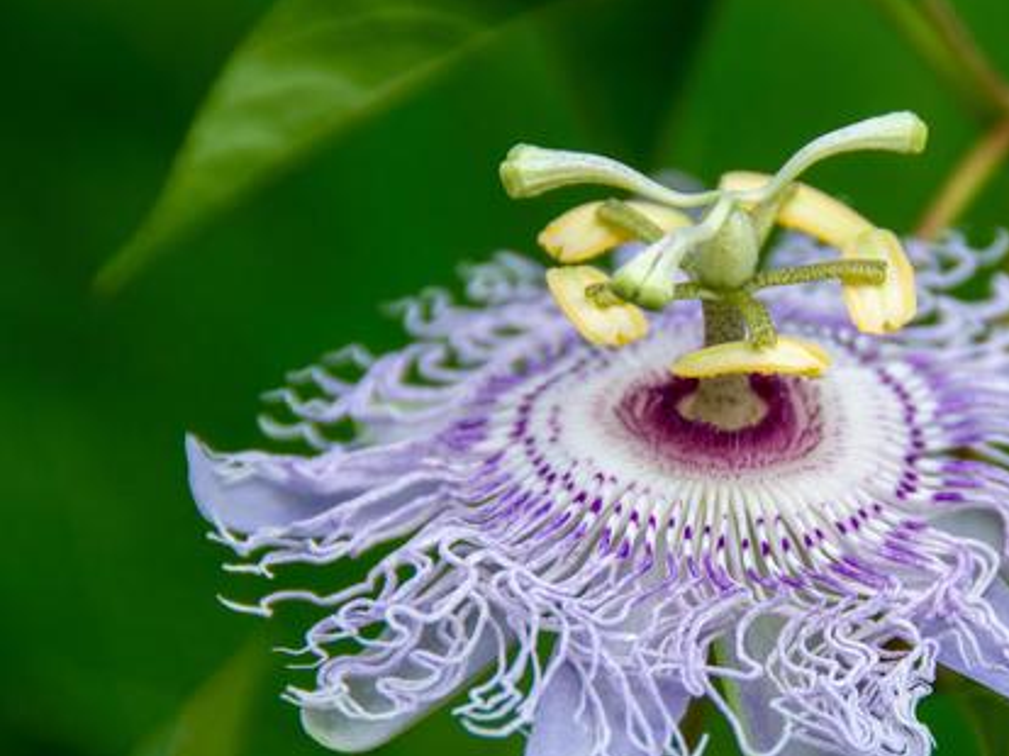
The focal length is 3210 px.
- the purple ring at center longest visible dimension: 1.4 cm
